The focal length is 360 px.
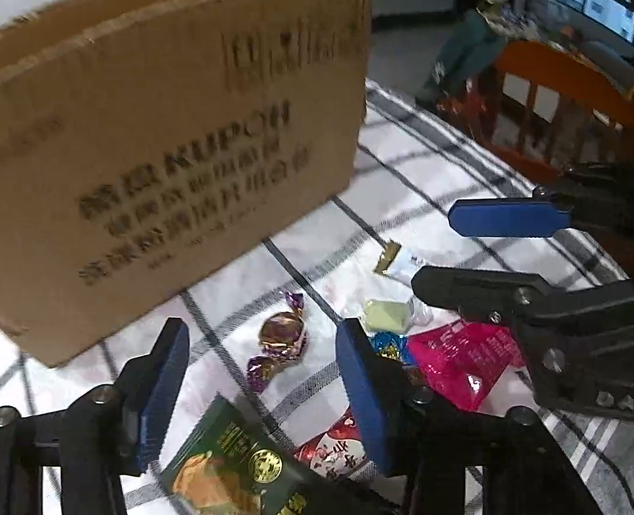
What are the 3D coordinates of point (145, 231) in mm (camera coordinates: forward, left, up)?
(144, 75, 11)

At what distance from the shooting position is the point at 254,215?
0.196 meters

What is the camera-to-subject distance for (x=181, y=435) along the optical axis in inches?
5.98

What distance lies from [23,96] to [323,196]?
0.190 m

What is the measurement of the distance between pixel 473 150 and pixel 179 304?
0.278 meters

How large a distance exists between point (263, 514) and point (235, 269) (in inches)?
5.46

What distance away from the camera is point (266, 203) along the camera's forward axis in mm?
196

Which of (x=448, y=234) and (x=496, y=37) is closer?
(x=448, y=234)

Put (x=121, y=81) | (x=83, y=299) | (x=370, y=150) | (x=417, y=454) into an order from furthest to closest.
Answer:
(x=370, y=150)
(x=83, y=299)
(x=121, y=81)
(x=417, y=454)

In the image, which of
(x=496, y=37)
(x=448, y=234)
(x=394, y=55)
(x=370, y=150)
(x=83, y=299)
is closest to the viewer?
(x=83, y=299)

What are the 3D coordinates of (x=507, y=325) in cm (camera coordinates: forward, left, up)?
(10.8, -6.5, -2.3)

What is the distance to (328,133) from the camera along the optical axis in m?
0.193

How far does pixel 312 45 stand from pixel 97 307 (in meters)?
0.161

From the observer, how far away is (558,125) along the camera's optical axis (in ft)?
1.434

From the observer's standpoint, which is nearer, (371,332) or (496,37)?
(371,332)

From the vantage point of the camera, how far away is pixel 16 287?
0.352 feet

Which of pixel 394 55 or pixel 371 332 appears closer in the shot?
pixel 371 332

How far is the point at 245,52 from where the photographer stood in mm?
119

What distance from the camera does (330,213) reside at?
244mm

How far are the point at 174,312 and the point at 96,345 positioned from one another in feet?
0.168

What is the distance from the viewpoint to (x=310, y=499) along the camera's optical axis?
11.7 centimetres

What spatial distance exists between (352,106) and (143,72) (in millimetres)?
126

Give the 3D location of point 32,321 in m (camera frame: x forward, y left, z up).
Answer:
(0.124, 0.127, -0.032)
